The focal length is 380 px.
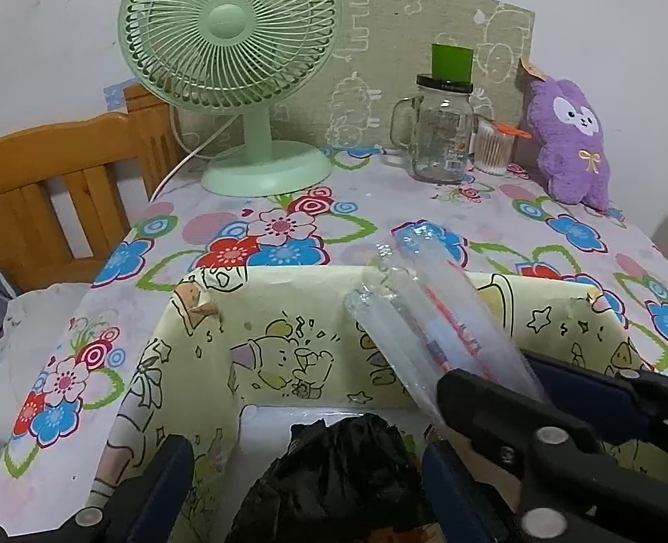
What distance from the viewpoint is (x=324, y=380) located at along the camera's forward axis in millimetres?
181

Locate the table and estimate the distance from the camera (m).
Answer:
[364, 218], 0.401 m

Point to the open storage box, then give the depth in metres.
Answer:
(202,342), 0.151 metres

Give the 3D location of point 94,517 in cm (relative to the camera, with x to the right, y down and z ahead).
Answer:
(-5.2, 5.1, 5.7)

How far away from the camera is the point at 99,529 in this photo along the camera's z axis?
5.4cm

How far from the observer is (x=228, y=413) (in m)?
0.170

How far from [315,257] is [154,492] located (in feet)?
0.921

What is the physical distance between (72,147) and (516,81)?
74.4cm

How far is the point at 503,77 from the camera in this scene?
530mm

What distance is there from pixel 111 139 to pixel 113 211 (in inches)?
5.70

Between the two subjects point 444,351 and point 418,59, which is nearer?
point 444,351

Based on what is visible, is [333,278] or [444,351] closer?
[444,351]

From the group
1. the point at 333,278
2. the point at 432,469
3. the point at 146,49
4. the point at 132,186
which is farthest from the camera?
the point at 132,186

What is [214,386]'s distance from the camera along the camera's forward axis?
6.22 inches

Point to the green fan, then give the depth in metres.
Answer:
[233,57], 0.317 metres

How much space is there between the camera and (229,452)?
0.551ft

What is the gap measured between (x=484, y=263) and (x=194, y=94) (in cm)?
32.6

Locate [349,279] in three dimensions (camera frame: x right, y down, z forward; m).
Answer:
(0.006, 0.003, 0.154)

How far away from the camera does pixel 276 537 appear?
10.4 centimetres

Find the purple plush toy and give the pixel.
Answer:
[575,138]

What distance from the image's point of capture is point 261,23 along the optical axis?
11.76 inches
